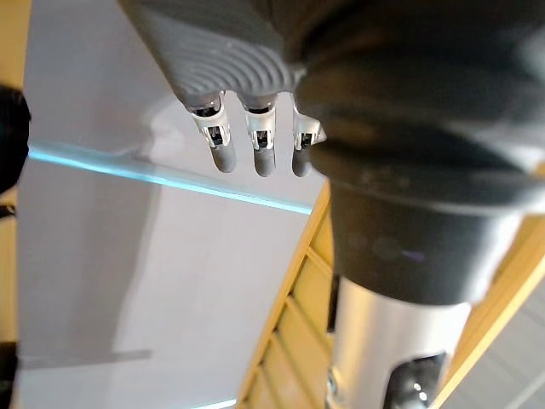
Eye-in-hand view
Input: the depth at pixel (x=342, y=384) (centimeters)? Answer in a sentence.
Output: Relative to the camera, pixel (x=342, y=384) sits at a depth of 6.6 cm.
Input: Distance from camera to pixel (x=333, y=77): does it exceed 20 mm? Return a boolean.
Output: true
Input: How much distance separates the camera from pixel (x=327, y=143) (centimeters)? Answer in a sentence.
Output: From the viewpoint of this photo, pixel (x=327, y=143) is 6.2 cm away.
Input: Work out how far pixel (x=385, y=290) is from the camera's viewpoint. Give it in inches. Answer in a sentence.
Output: Pixel (x=385, y=290) appears at a camera distance of 2.2 in.
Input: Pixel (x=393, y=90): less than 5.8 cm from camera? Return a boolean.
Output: true
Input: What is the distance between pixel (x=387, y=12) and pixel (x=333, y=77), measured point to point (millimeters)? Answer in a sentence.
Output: Taking depth into account, pixel (x=387, y=12) and pixel (x=333, y=77) are 14 mm apart.
